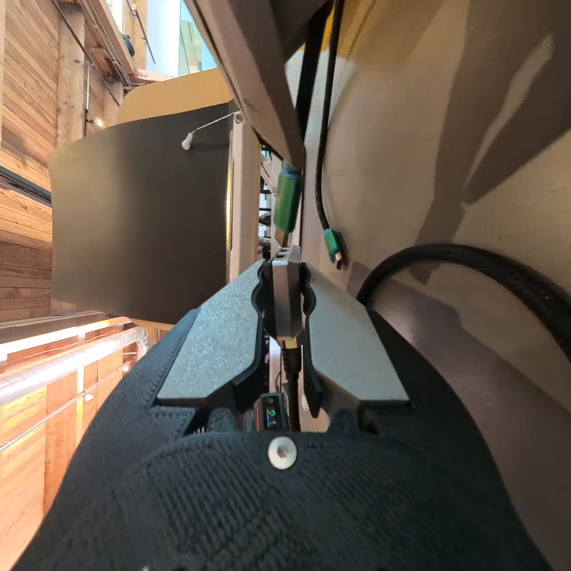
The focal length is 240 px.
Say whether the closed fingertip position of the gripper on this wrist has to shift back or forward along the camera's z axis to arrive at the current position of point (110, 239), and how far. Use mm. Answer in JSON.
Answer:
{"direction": "forward", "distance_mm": 236}

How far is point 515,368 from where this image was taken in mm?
79

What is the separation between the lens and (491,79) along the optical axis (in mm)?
88

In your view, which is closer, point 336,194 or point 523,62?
point 523,62

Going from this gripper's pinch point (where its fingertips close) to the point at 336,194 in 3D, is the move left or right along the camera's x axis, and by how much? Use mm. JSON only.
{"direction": "right", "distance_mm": 49}

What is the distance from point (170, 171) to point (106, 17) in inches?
234.39

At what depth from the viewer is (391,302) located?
14.3 centimetres

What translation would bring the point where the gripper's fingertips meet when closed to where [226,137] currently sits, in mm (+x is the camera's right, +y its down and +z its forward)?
(-71, -166, 140)

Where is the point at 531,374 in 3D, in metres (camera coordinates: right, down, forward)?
(0.077, 0.028, 0.075)

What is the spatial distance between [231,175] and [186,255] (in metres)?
0.12

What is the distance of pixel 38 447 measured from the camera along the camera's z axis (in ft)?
10.58

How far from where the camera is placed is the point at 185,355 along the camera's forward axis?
7.6cm

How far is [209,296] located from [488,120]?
299 millimetres

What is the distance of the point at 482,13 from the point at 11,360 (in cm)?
398.1

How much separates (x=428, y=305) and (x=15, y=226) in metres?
4.36

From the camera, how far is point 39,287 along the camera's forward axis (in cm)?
324.9

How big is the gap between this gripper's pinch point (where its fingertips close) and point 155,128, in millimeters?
323

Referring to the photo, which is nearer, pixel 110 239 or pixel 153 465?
pixel 153 465

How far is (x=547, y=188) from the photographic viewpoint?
0.236 ft

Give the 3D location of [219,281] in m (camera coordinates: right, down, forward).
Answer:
(-0.086, -0.005, 0.312)

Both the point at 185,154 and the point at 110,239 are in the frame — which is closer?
the point at 185,154

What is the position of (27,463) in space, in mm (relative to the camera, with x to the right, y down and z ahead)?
(-3291, 2268, 3052)

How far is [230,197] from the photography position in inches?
11.53

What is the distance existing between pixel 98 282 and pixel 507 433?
0.52 metres

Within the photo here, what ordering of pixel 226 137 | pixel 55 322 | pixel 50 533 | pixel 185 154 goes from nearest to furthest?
1. pixel 50 533
2. pixel 226 137
3. pixel 185 154
4. pixel 55 322

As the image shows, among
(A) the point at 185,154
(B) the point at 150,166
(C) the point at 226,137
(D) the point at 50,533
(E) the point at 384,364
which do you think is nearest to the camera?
(D) the point at 50,533

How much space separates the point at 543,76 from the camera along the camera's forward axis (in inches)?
2.88
